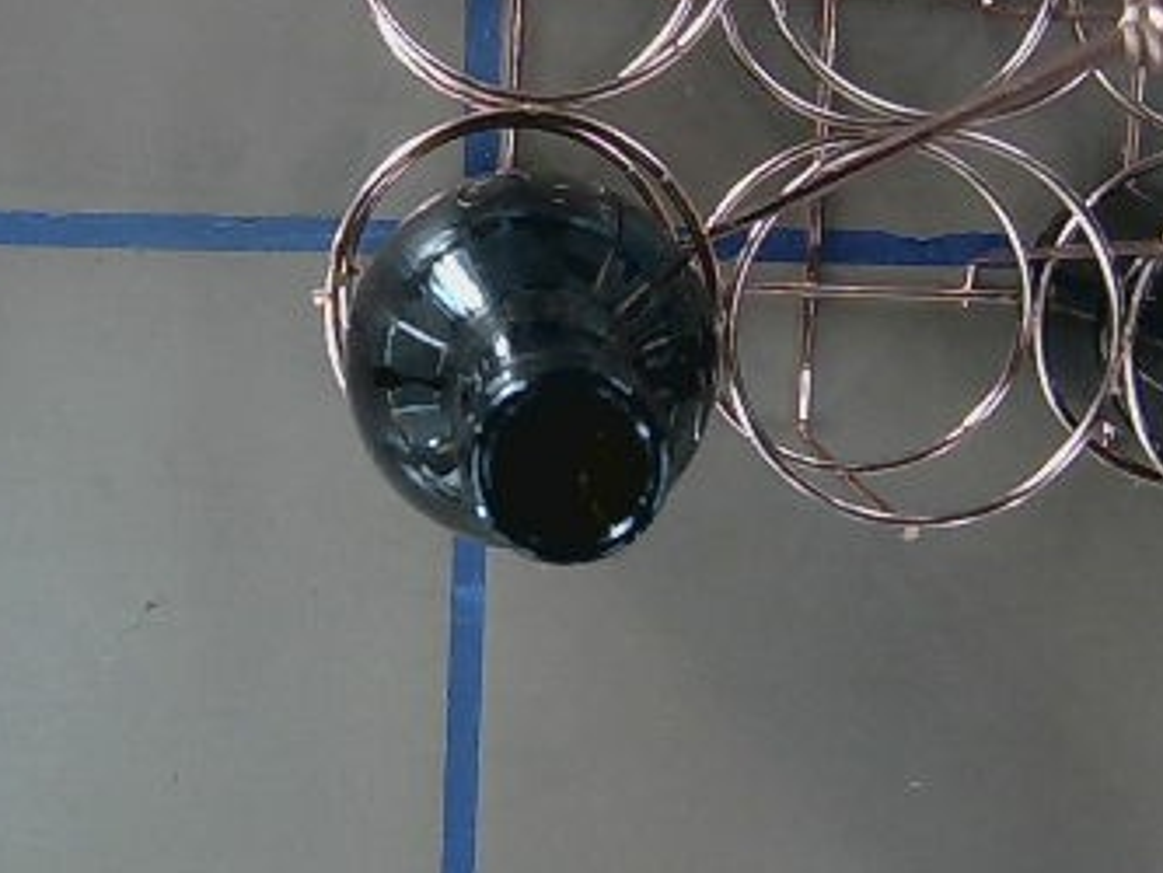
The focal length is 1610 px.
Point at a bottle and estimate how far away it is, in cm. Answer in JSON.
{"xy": [515, 392], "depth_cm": 20.8}
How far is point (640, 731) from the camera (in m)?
0.47
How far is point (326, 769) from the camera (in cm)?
47.7
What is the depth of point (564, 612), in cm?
47.1
